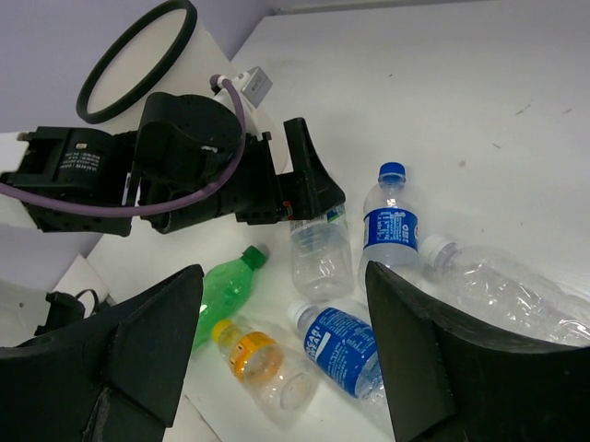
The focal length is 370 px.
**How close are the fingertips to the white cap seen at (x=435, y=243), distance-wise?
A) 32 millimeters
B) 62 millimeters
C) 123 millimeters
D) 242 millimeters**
D

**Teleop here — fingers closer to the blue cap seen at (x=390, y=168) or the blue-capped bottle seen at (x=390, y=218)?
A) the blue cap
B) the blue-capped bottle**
B

